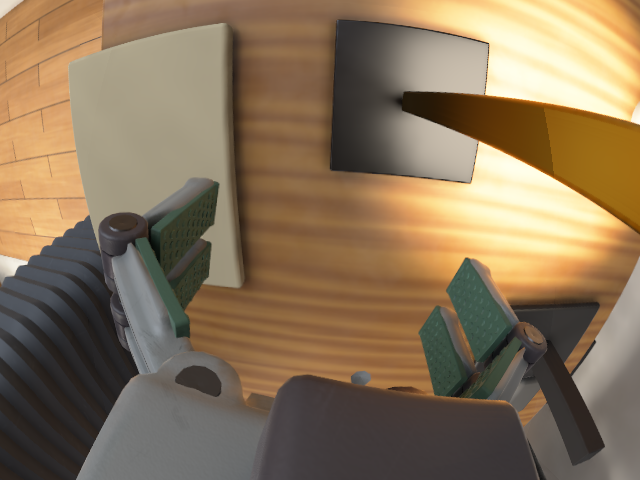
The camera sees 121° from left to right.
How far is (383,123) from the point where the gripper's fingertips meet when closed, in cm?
13.3

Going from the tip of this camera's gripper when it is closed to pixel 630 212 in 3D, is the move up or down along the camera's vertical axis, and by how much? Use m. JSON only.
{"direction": "up", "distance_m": 0.017}

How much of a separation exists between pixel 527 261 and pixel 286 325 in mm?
276

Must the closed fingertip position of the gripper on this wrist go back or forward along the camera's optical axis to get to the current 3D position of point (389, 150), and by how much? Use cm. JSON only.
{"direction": "forward", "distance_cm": 8.6}

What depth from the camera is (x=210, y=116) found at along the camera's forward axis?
8.31 inches

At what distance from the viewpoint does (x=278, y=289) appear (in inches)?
12.05

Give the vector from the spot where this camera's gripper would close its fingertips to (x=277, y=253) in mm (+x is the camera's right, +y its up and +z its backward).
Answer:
(-46, 0, -150)

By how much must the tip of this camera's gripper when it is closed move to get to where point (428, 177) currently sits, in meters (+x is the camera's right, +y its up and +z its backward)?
(0.082, 0.063, -0.094)

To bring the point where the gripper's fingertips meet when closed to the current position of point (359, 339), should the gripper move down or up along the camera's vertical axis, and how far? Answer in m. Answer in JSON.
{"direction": "down", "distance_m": 0.102}

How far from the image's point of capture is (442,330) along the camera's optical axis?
128 mm

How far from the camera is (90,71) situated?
0.624ft

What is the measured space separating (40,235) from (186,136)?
6.290ft

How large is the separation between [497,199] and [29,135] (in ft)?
6.285

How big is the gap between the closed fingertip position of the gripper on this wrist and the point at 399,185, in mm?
139

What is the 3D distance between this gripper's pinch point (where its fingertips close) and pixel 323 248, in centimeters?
14.4

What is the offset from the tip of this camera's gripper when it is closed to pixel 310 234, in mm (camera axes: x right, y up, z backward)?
(-14, 18, -138)

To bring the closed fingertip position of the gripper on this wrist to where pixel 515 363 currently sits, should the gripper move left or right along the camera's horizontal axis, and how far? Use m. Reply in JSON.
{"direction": "right", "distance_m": 0.053}

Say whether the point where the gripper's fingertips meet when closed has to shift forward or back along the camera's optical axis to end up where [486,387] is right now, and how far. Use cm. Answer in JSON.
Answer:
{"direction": "back", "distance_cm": 7.4}

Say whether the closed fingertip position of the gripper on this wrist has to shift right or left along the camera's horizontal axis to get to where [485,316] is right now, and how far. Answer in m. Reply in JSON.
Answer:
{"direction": "right", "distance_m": 0.058}

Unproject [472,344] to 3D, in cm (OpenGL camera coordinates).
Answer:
(6.0, -4.1, -10.3)
